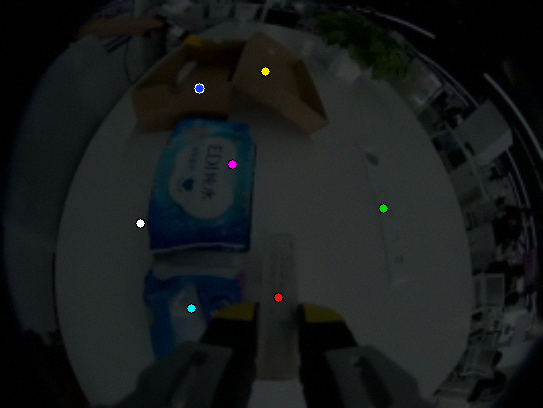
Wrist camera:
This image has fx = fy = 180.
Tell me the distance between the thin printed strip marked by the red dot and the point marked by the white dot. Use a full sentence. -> Measured in 3D, the distance from the thin printed strip marked by the red dot to the point marked by the white dot is 185 millimetres.
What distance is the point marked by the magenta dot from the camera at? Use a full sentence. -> Measured from the camera, the point marked by the magenta dot is 195 millimetres away.
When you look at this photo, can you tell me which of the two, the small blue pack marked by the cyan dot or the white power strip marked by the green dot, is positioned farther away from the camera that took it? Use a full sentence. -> Of the small blue pack marked by the cyan dot and the white power strip marked by the green dot, the one with the larger depth is the white power strip.
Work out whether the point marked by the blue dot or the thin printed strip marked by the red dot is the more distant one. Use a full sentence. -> Of the point marked by the blue dot and the thin printed strip marked by the red dot, the one farther from the camera is the point marked by the blue dot.
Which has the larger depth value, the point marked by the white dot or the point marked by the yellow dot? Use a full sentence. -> In terms of distance to the camera, between the point marked by the white dot and the point marked by the yellow dot the larger belongs to the point marked by the yellow dot.
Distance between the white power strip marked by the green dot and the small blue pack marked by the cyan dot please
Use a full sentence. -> The distance from the white power strip marked by the green dot to the small blue pack marked by the cyan dot is 321 millimetres.
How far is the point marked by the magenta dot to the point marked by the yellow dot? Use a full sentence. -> The vector from the point marked by the magenta dot to the point marked by the yellow dot has a length of 220 millimetres.
